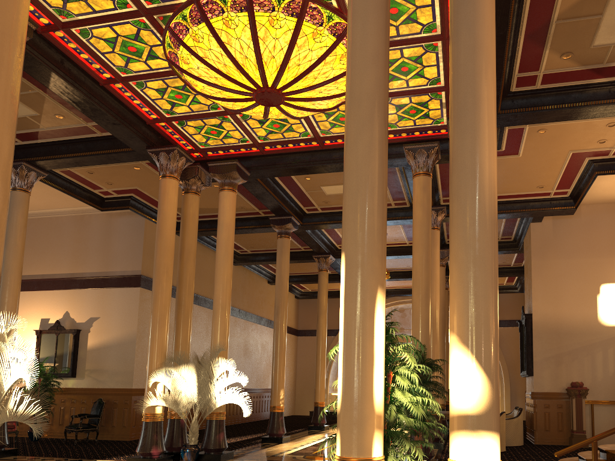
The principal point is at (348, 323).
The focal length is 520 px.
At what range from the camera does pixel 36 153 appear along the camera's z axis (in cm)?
1053

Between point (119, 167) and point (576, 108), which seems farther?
point (119, 167)

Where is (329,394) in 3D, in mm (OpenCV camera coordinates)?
(-911, 3564, 26133)

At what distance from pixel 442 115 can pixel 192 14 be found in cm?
448

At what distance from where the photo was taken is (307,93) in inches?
300

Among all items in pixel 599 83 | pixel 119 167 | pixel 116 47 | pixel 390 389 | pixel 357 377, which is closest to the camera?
pixel 357 377

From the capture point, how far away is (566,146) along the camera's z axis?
10372mm

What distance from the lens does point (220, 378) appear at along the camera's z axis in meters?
9.80

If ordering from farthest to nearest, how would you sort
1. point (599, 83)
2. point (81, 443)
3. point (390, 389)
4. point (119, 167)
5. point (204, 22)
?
point (81, 443) → point (119, 167) → point (599, 83) → point (204, 22) → point (390, 389)

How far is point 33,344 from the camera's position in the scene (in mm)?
14368

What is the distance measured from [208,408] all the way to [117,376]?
5315 millimetres

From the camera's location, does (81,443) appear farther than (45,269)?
No

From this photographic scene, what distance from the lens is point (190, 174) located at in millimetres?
10611

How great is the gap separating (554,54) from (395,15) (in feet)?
8.16

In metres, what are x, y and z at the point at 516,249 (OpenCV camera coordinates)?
(5.43, -2.41, 17.01)

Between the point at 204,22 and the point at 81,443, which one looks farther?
the point at 81,443

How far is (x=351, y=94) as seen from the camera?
4.10m

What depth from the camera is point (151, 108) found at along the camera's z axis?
895 centimetres

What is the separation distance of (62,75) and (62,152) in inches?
122

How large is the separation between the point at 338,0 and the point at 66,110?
218 inches

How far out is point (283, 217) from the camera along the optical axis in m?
13.8

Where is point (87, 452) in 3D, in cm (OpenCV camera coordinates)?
(-543, 271, 1095)

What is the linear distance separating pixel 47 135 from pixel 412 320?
7941 mm
